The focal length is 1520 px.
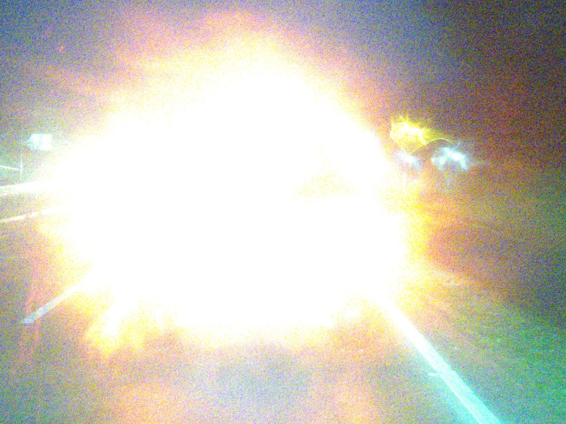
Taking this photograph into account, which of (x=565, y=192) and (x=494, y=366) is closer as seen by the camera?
(x=494, y=366)

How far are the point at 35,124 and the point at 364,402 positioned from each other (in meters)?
35.7

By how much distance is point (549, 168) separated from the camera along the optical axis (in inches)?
1813

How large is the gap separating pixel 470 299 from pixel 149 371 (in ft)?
17.6

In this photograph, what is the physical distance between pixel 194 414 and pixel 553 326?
4316 mm

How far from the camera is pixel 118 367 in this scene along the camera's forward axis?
38.0 ft

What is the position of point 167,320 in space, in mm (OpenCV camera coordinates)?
(-848, 791, 11186)

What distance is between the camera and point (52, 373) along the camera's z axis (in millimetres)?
11045

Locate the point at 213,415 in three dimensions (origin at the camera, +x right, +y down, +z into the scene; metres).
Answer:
(-0.43, 1.24, 9.34)

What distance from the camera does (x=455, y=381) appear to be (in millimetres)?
10892

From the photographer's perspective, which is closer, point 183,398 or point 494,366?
point 183,398

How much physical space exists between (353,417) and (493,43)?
4510 cm

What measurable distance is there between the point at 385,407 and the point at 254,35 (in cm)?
313

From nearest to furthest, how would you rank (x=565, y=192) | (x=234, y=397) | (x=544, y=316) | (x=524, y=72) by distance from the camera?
(x=234, y=397)
(x=544, y=316)
(x=565, y=192)
(x=524, y=72)

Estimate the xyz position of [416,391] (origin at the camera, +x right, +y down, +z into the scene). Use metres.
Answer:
(0.92, 1.24, 10.53)

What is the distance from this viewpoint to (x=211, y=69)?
11.1 metres

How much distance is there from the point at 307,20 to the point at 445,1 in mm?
43416

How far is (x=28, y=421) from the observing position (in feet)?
29.9

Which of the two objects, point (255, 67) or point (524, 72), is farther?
point (524, 72)

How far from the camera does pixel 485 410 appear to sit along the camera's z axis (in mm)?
9509

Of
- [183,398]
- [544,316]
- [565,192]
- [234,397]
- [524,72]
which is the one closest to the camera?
[183,398]

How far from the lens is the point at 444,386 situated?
10736mm

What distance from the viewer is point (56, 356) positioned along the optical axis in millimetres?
12014
